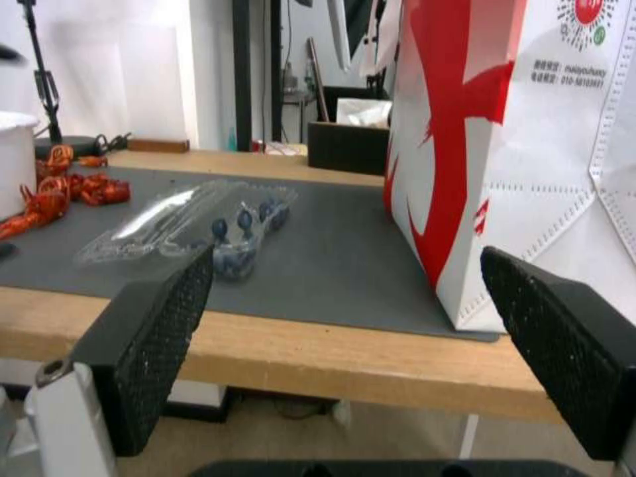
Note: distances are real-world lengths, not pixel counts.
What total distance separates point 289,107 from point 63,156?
1315 mm

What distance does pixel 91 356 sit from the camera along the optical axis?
67 millimetres

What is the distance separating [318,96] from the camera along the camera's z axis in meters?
2.549

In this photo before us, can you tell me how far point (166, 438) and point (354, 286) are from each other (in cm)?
107.3

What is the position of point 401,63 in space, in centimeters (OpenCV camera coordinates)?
(9.6, -15.6, 37.5)

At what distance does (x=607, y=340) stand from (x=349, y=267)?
0.962ft

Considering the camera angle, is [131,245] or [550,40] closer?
[550,40]

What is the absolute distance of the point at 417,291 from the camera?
1.079 ft

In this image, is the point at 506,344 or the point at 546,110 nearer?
the point at 546,110

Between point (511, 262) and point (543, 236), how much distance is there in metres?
0.187

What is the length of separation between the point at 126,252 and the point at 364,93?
2.563 metres

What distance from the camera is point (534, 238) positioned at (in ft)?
0.824

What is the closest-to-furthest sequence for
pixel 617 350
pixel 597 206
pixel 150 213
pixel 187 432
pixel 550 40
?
pixel 617 350
pixel 550 40
pixel 597 206
pixel 150 213
pixel 187 432

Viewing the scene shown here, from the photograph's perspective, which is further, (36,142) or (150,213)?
(36,142)

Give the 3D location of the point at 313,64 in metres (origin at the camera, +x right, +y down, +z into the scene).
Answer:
(-0.045, -1.043, 2.525)

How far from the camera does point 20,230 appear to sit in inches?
15.47

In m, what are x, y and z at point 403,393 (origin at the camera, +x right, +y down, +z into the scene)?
(0.062, 0.084, 0.237)

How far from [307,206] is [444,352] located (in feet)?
1.042

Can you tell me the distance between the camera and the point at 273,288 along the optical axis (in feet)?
1.063

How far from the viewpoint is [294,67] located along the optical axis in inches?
104.14

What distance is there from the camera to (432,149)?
306 mm

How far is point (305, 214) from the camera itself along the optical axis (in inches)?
19.67

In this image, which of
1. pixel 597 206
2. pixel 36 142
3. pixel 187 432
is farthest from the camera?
pixel 187 432
